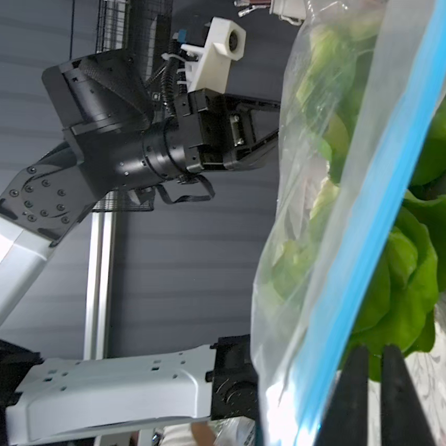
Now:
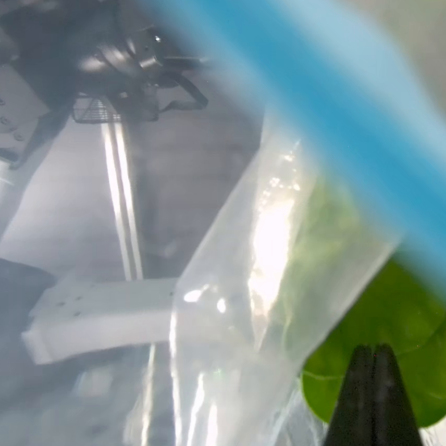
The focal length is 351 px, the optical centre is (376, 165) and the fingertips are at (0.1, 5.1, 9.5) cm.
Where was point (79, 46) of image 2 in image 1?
[130, 154]
